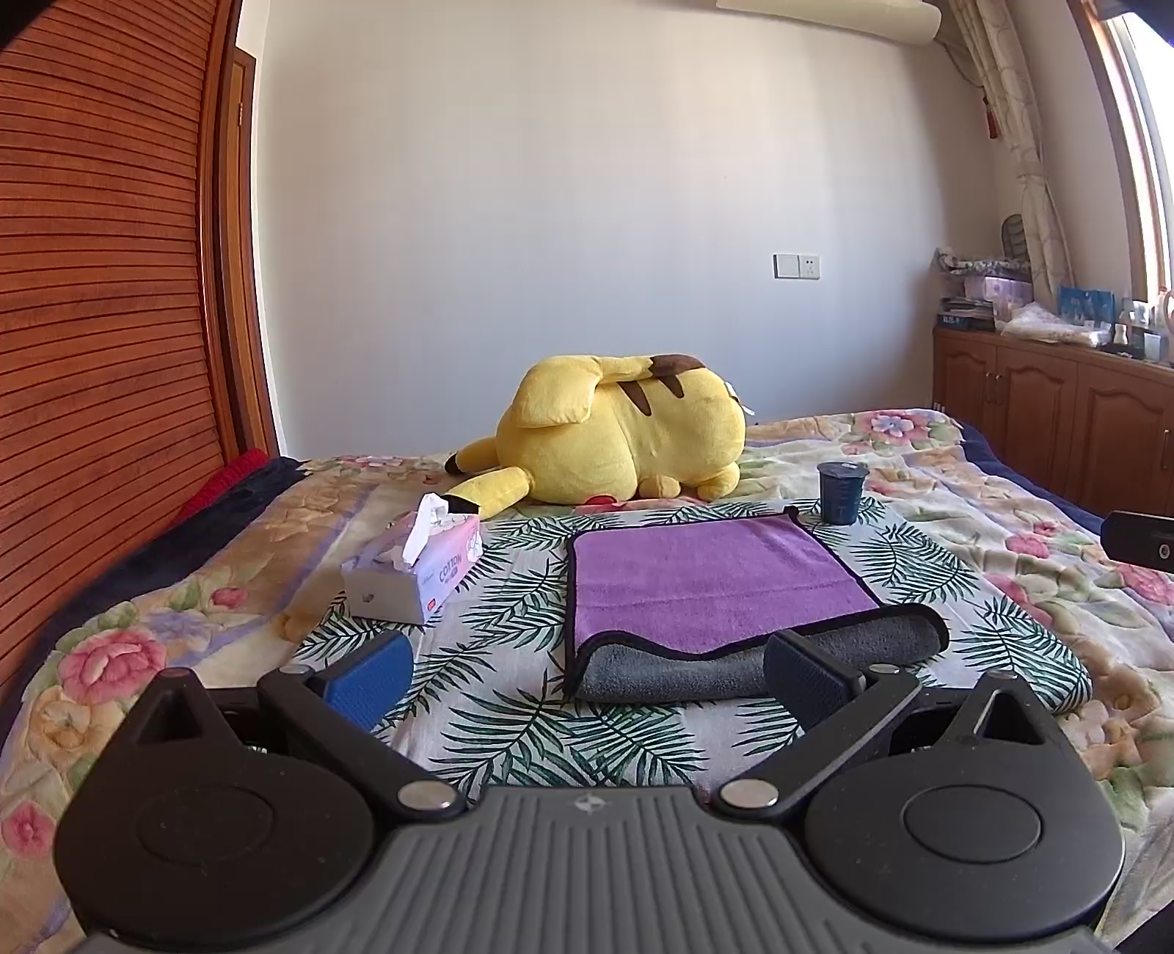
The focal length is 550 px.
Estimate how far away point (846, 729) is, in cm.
7.3
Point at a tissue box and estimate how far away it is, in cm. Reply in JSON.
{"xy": [381, 591], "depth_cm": 47.3}
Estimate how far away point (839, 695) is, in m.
0.10
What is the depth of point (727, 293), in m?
1.70
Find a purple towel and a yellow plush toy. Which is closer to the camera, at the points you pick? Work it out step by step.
Purple towel: pixel (679, 591), depth ≈ 50.2 cm
Yellow plush toy: pixel (621, 428), depth ≈ 80.3 cm
Compare the depths: 50.2 < 80.3
Answer: purple towel
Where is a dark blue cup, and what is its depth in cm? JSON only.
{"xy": [841, 478], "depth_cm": 61.4}
